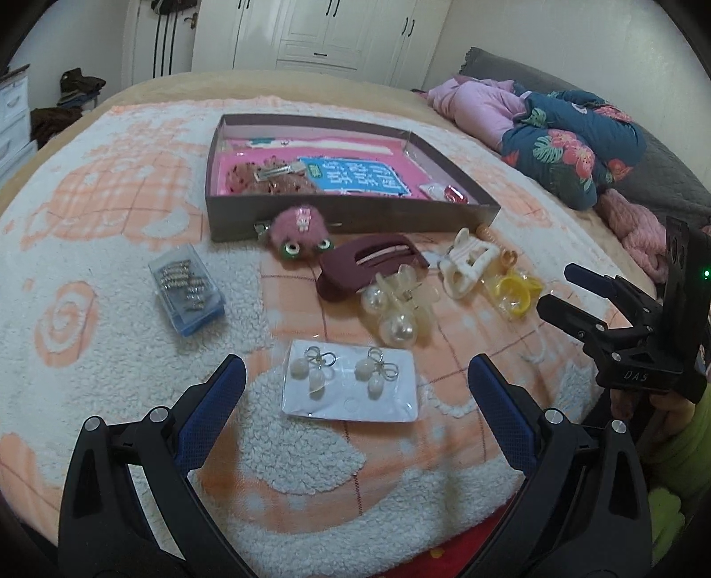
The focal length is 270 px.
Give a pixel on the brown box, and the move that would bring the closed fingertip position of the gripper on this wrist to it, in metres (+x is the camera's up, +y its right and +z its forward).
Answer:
(338, 218), offset (0.085, -0.013, 0.079)

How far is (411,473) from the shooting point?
0.353ft

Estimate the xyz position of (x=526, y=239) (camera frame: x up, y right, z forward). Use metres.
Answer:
(0.058, 0.230, 0.313)

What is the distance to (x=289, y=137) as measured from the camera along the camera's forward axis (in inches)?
13.46

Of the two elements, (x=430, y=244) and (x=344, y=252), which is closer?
(x=344, y=252)

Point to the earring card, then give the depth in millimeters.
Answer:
[351, 387], 122 millimeters

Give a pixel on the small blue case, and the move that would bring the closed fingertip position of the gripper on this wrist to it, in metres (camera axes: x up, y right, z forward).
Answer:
[187, 289], offset (0.031, -0.087, -0.007)

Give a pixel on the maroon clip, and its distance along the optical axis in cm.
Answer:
(365, 267), 16.9 cm

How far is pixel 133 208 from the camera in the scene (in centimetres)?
18.0

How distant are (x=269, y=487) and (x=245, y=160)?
1.000 ft

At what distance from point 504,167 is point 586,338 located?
0.614m

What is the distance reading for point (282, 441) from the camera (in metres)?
0.106

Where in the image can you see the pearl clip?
(396, 307)

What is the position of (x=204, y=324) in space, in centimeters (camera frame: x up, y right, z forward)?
(-2.3, -8.2, 13.2)

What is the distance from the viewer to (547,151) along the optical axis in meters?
0.567

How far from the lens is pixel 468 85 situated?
0.799m

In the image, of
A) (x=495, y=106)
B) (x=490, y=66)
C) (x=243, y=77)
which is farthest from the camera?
(x=490, y=66)

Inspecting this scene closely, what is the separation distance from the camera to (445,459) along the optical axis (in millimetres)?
114

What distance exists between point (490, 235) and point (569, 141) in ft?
2.058

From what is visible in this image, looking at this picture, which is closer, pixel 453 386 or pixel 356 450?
pixel 356 450

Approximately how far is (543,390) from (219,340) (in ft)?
0.712

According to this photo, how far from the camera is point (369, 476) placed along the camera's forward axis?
0.104 metres
